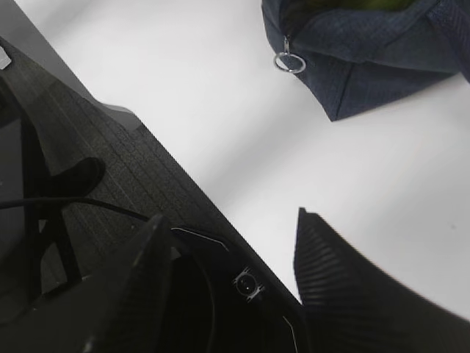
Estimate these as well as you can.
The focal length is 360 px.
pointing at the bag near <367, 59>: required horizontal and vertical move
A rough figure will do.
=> 10 cm right / 3 cm up
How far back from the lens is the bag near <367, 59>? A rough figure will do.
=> 27 cm
